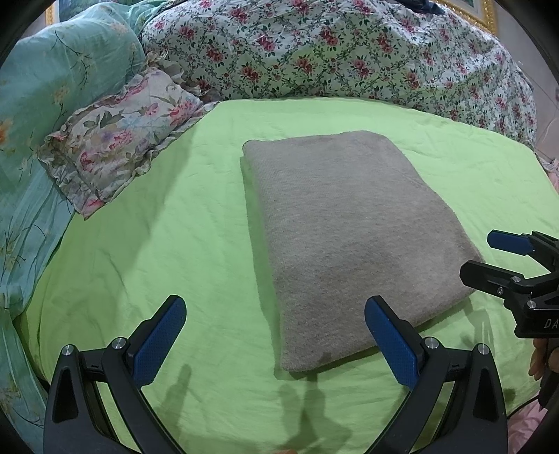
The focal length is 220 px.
The surface at (420, 279) closer than the surface at (418, 109)? True or false?
True

Give me the difference in range between the surface at (288, 122) and the surface at (332, 166), the first being farther. Roughly is fine. Don't use digits.
Sixteen centimetres

Could you estimate how far the surface at (314, 253) is from the camera? Roughly is fine. Don't use digits.
Eighteen centimetres

From the camera, how far is the surface at (339, 364)? Roughly is fine. Don't use digits.
Sixteen centimetres

What depth does the camera see the surface at (300, 318) at? Roughly is fine. Don't use digits.
Sixteen centimetres

Based on this photo, what's the distance between the surface at (288, 122) and the surface at (418, 109)? Roughly is fine. Don't use digits.
Forty-one centimetres

